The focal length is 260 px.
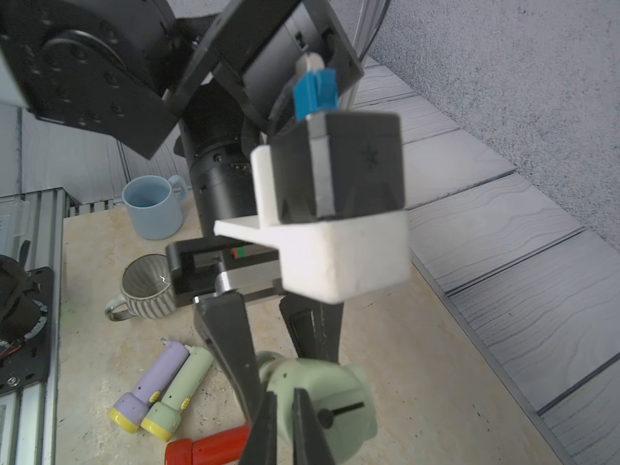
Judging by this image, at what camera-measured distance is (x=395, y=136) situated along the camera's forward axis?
7.2 centimetres

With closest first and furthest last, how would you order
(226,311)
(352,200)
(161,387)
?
1. (352,200)
2. (226,311)
3. (161,387)

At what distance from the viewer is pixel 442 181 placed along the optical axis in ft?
1.875

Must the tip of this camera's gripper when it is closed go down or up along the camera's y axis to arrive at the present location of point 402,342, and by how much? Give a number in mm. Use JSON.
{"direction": "down", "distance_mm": 138}

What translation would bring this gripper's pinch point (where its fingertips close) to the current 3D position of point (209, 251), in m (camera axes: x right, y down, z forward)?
(-0.043, -0.047, 0.033)

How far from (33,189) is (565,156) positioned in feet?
3.187

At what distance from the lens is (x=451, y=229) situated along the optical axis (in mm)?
566

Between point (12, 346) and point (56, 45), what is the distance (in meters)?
0.490

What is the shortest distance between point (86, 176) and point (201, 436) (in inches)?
21.70

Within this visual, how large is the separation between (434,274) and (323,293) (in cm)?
60.7

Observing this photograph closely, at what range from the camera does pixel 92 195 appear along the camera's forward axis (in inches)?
22.58

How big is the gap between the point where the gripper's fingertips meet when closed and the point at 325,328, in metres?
0.057

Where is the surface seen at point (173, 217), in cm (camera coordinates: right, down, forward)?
(-28.3, -2.7, 51.5)

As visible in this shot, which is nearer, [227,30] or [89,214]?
[227,30]

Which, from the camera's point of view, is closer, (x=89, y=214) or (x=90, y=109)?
(x=90, y=109)

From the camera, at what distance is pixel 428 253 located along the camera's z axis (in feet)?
2.015

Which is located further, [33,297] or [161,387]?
[33,297]

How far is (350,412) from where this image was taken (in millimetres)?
103

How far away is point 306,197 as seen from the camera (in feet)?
0.224

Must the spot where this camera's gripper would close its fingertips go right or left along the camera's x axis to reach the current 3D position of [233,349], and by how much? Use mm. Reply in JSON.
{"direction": "left", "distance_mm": 28}

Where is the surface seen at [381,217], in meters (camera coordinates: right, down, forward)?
(0.018, -0.003, 0.070)

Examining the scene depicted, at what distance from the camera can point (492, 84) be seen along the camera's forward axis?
0.474 metres

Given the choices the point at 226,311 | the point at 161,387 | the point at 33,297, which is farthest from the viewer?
the point at 33,297

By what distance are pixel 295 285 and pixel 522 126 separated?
533 millimetres

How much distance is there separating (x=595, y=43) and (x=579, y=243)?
24.2 centimetres

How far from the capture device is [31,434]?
1.019 ft

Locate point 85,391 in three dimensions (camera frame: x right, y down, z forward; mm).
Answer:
(-342, 224, 352)
